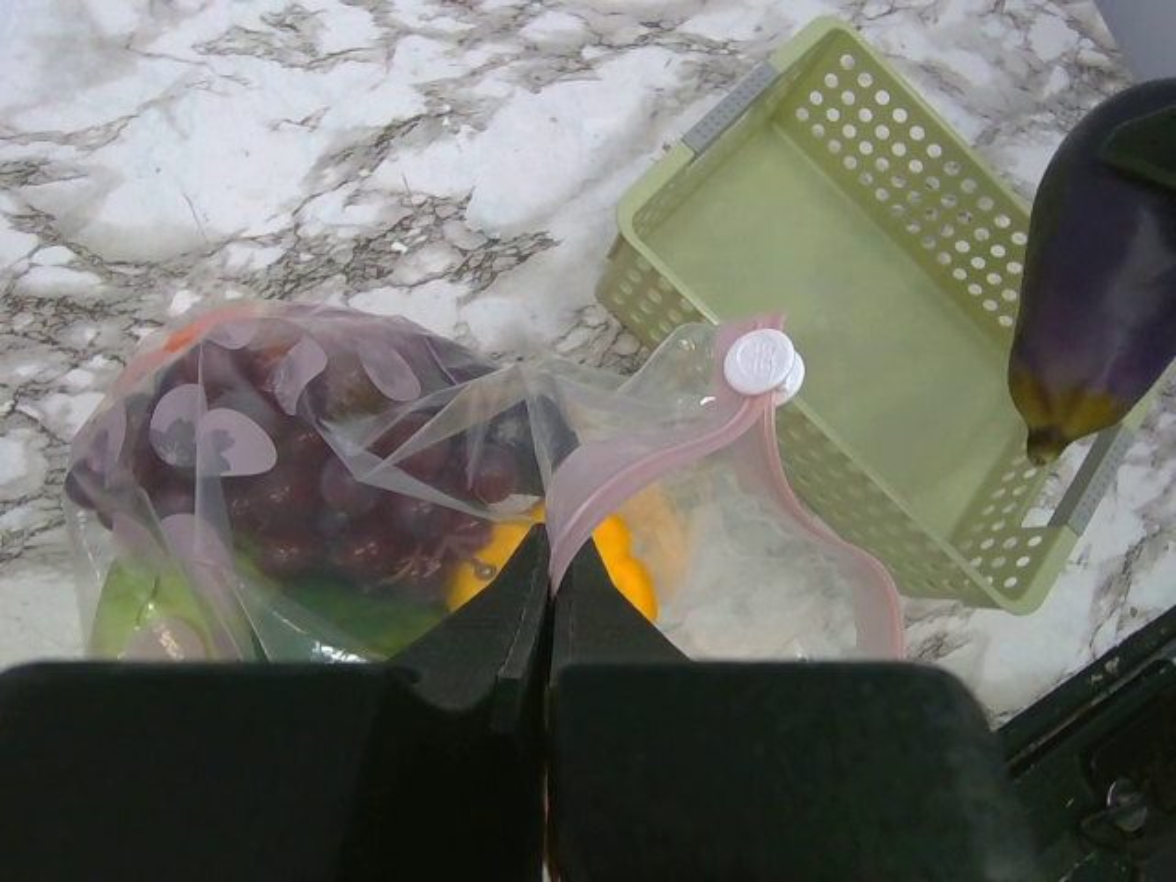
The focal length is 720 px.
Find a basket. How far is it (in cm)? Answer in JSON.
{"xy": [822, 201], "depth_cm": 48.4}
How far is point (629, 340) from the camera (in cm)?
42.5
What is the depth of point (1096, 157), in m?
0.27
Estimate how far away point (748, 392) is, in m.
0.15
